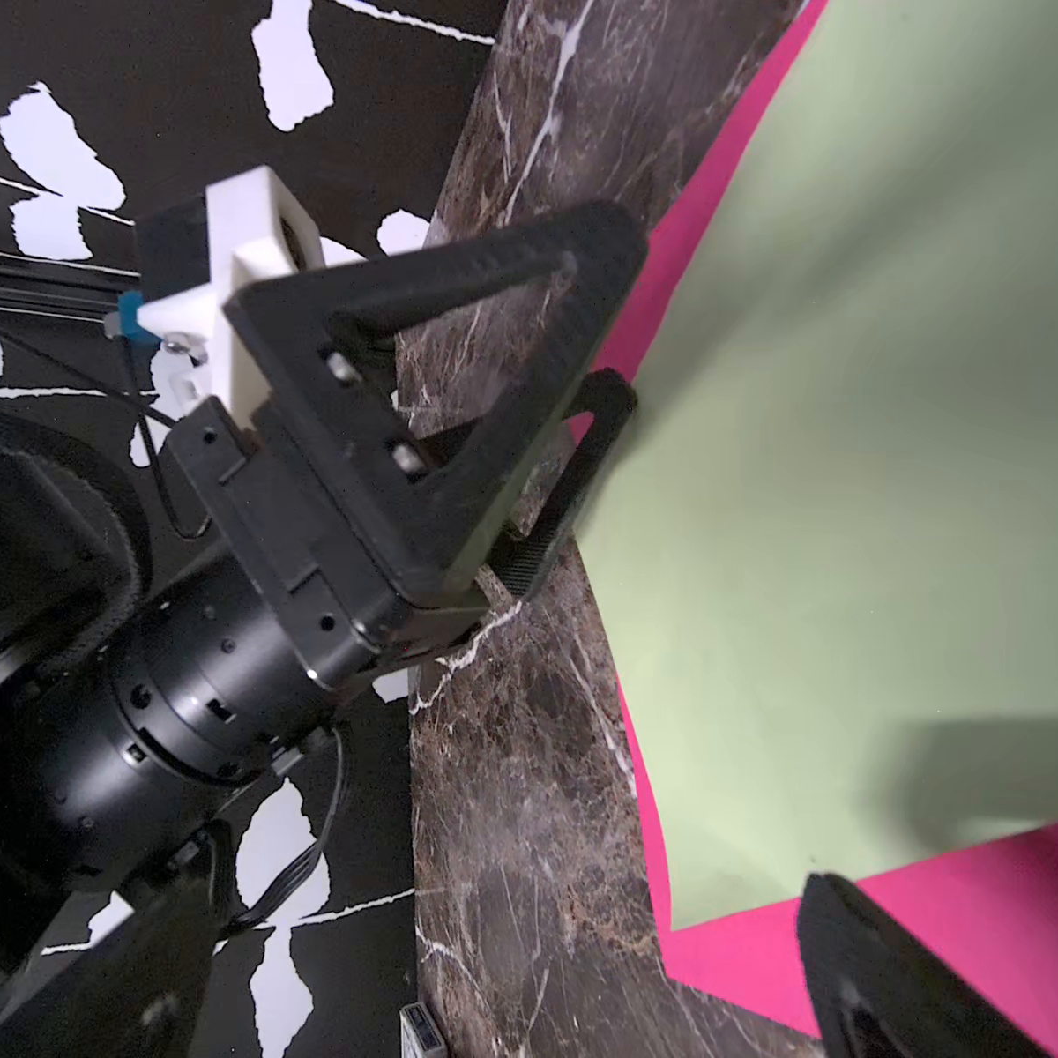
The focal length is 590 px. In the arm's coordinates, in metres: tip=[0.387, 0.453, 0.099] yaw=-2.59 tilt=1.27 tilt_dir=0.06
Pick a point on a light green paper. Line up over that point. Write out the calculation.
Light green paper: at (974, 531)
Going straight down, the gripper lands at: (876, 813)
Offset right in the picture ≈ 0.018 m
Offset up in the picture ≈ 0.052 m
Picture right, in the arm's axes = (cos(yaw), sin(yaw)) = (cos(-2.59), sin(-2.59)) = (-0.852, -0.524)
Picture up, in the arm's axes = (-sin(yaw), cos(yaw)) = (0.524, -0.852)
Move = offset right * picture right + offset up * picture up = 0.018 * (-0.852, -0.524) + 0.052 * (0.524, -0.852) = (0.012, -0.054) m
New position = tip + move = (0.387, 0.453) + (0.012, -0.054) = (0.399, 0.399) m
Distance to move = sqrt(0.012^2 + (-0.054)^2) = 0.055 m
Lined up before the move (within 0.02 m)? 0.055 >= 0.02, so no
